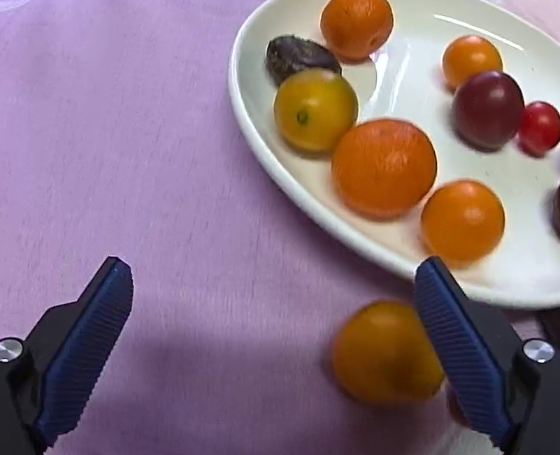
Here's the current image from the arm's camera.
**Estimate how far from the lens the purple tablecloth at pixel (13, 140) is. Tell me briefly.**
The camera is 18.7 cm from the purple tablecloth at pixel (13, 140).

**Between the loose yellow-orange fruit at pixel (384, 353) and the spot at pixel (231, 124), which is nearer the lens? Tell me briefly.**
The loose yellow-orange fruit at pixel (384, 353), it seems.

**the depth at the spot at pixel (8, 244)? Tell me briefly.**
Roughly 16.0 cm from the viewpoint.

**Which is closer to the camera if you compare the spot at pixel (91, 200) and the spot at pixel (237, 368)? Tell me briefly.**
The spot at pixel (237, 368).

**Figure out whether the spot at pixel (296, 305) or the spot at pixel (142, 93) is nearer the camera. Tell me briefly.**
The spot at pixel (296, 305) is closer to the camera.

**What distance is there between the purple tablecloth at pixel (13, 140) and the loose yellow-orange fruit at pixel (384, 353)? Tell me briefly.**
Somewhere around 19.6 cm.

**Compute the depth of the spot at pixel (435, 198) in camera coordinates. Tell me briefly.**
I'd estimate 15.9 cm.

